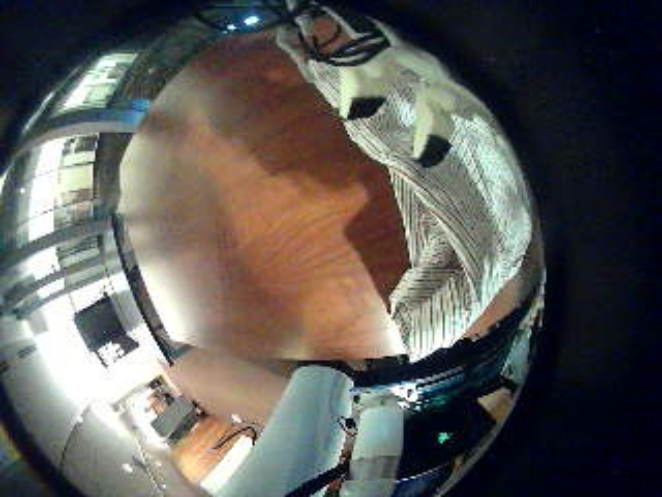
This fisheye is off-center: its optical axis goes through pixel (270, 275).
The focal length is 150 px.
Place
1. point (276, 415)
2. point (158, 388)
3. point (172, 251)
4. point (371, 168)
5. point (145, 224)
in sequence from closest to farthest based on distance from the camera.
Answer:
point (371, 168) → point (172, 251) → point (145, 224) → point (276, 415) → point (158, 388)

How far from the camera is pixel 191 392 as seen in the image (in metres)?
3.512

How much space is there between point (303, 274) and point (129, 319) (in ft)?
4.153

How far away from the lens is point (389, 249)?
0.111m

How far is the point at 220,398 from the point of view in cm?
249.5

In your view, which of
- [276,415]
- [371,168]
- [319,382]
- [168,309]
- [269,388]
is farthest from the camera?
[269,388]

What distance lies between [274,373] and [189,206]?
5.364ft

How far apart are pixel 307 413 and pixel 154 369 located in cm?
692.8

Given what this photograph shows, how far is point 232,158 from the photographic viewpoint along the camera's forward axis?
0.147 meters

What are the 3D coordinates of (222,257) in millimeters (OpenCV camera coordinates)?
(-62, -24, 198)

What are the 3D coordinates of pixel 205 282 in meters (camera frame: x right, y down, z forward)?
(-0.099, 0.011, 0.231)

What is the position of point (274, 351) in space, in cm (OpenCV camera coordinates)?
(0.7, 11.0, 21.1)

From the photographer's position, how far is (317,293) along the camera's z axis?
0.507 feet

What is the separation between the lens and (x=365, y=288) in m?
0.131

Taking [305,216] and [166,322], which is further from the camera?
[166,322]

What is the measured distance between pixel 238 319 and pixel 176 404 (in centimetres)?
654.1

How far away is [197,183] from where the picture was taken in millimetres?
180

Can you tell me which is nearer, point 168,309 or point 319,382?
point 168,309

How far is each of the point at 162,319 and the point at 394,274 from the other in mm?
519

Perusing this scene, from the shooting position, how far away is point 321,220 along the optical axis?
0.131 metres

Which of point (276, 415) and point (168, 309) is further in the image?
point (276, 415)

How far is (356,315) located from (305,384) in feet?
3.316

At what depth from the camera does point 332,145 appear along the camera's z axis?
103mm
